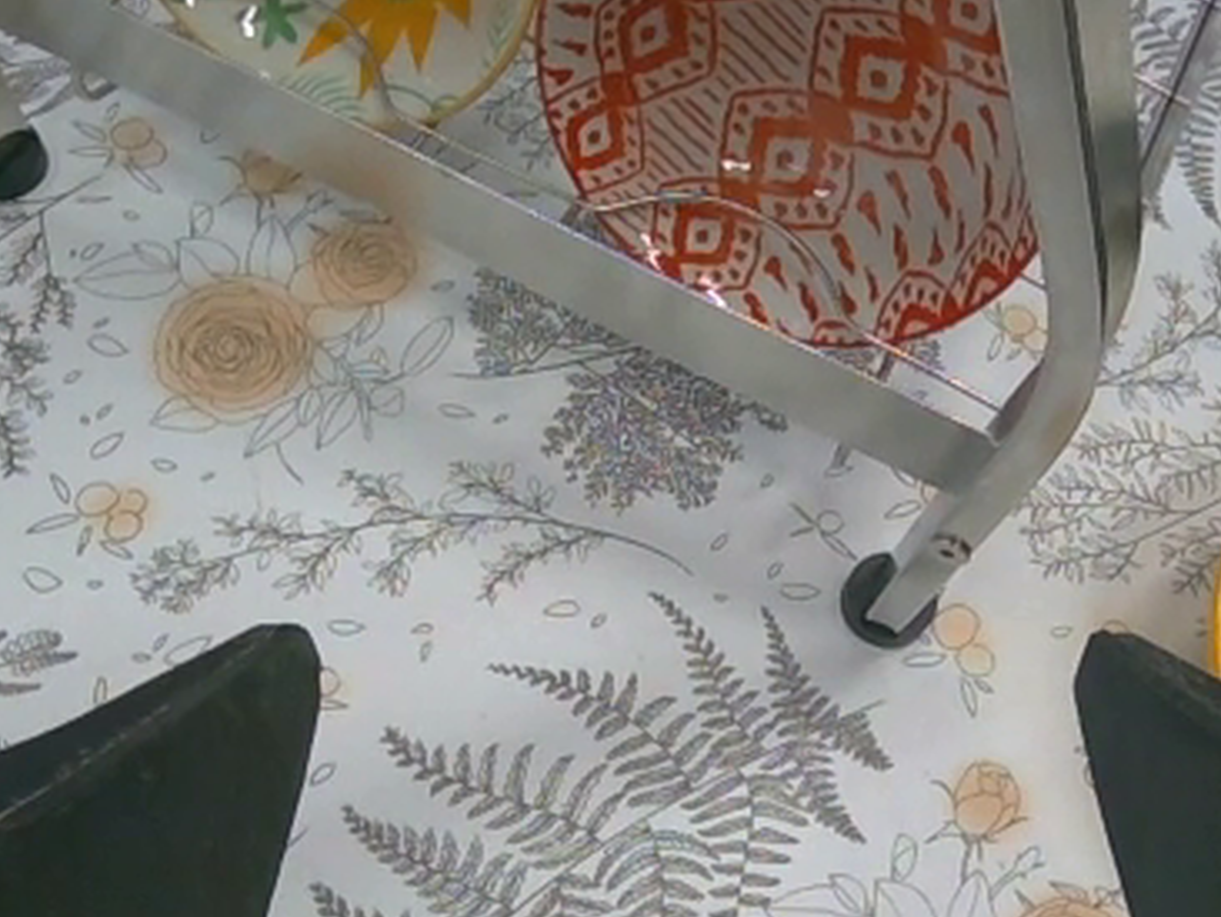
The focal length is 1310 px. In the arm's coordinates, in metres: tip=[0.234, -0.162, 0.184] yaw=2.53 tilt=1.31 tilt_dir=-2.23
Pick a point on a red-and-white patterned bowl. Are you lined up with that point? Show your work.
Red-and-white patterned bowl: at (768, 8)
Where the gripper would land if lowered vertically: (580, 880)
Error right in the image ≈ 0.025 m
Error up in the image ≈ 0.173 m
Image right, in the arm's axes = (cos(yaw), sin(yaw)) = (cos(2.53), sin(2.53)) = (-0.819, 0.574)
Image up, in the arm's axes = (-sin(yaw), cos(yaw)) = (-0.574, -0.819)
Move = error right × image right + error up × image up = 0.025 × (-0.819, 0.574) + 0.173 × (-0.574, -0.819) = (-0.120, -0.127) m
Target = tip + move = (0.234, -0.162) + (-0.120, -0.127) = (0.114, -0.289) m
Distance to move = √((-0.120)² + (-0.127)²) = 0.175 m
Lined up (within 0.02 m)? 0.175 ≥ 0.02, so no
